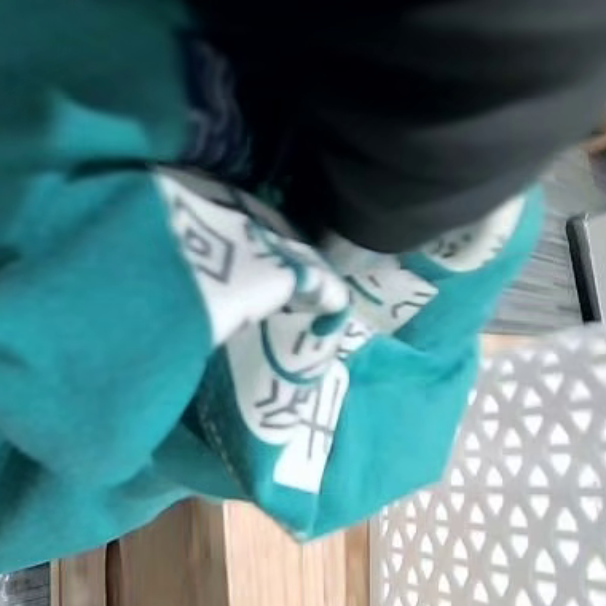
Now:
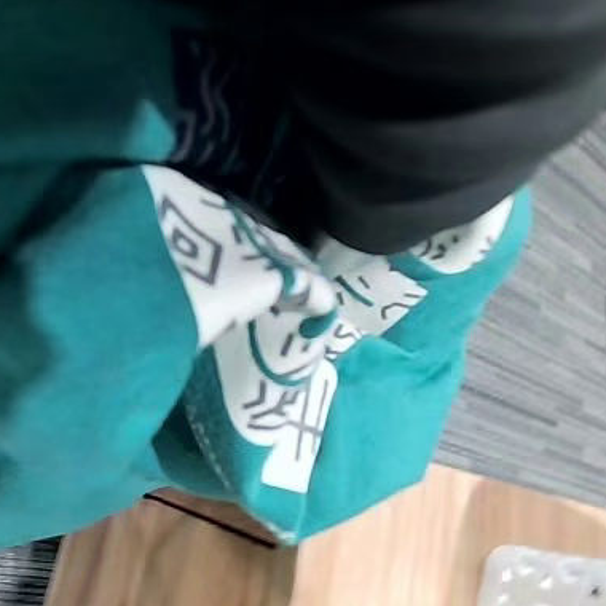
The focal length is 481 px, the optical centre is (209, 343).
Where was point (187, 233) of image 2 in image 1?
moved
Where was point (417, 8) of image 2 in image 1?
on the gripper
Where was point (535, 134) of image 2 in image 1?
on the gripper
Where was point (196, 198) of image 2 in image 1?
moved
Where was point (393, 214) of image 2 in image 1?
on the gripper
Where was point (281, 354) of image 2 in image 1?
moved
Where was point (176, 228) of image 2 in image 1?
moved
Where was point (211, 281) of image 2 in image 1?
moved
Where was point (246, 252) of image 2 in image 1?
moved
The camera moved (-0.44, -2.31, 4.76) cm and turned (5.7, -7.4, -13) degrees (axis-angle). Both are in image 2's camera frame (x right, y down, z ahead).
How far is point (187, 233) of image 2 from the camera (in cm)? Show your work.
Same point in image 1: it moved, so can't triangulate
Depth ≈ 6.1 cm
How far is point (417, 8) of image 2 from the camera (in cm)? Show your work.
Same point in image 1: it moves with the camera, so can't triangulate
Depth ≈ 4.9 cm
